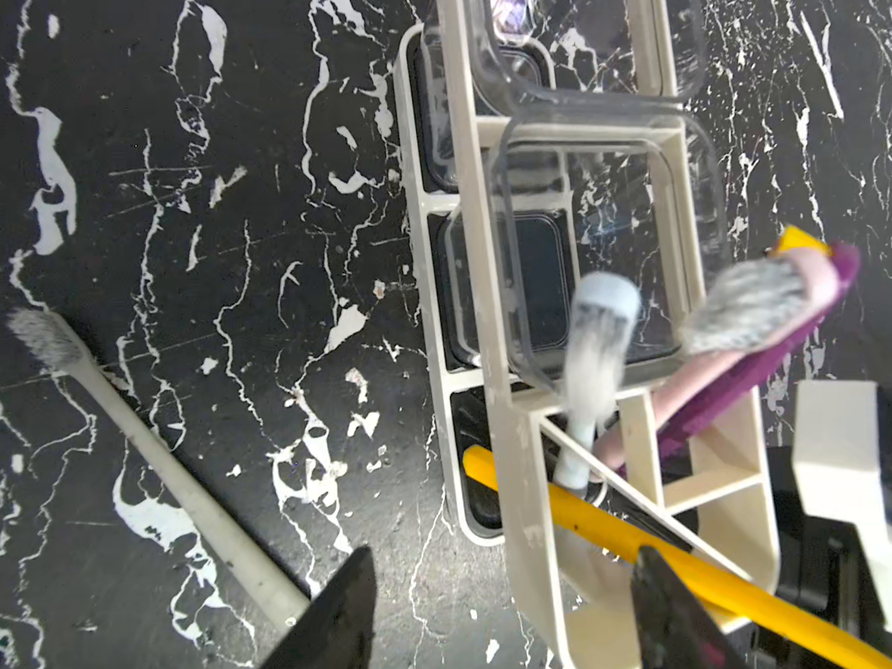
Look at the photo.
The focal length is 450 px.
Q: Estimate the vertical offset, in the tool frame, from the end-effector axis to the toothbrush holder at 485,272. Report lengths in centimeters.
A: 4.0 cm up
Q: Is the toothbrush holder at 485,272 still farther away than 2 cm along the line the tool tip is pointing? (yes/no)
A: yes
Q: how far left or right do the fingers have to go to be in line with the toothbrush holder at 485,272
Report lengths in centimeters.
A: 0.7 cm left
